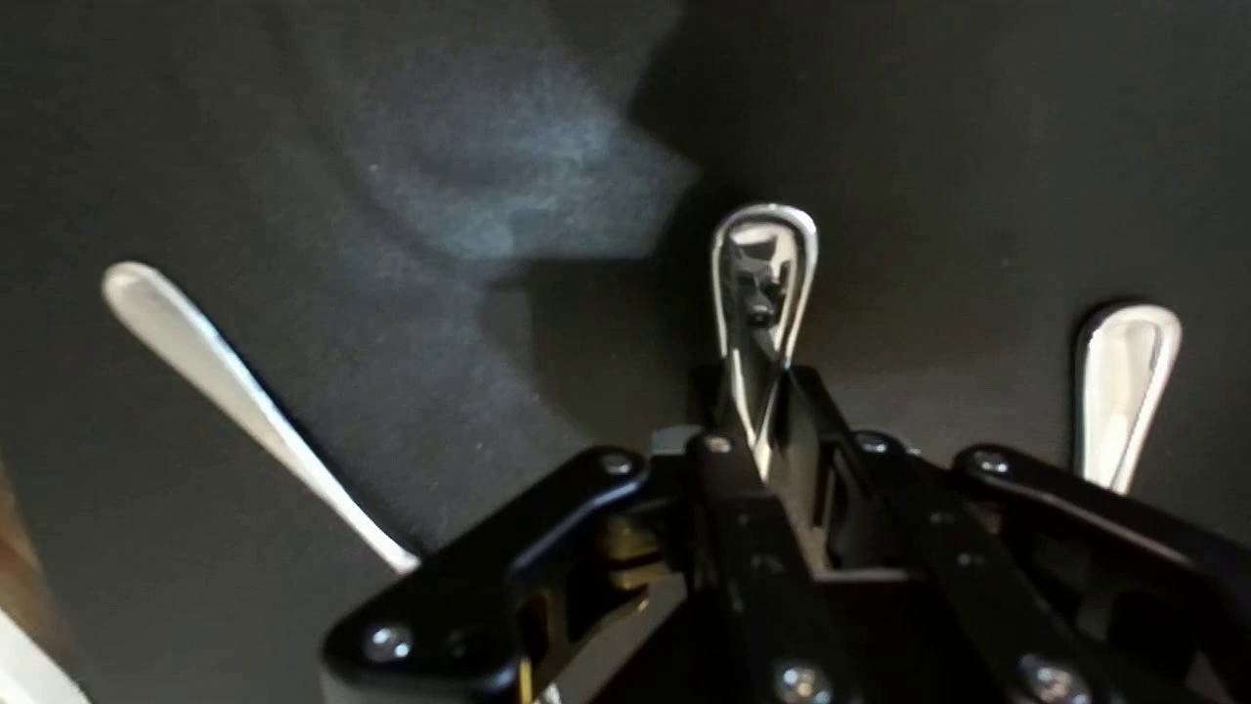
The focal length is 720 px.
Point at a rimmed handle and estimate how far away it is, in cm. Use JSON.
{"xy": [1124, 381], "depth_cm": 18.5}
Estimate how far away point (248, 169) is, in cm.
17.1
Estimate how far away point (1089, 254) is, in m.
0.176
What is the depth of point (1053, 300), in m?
0.180
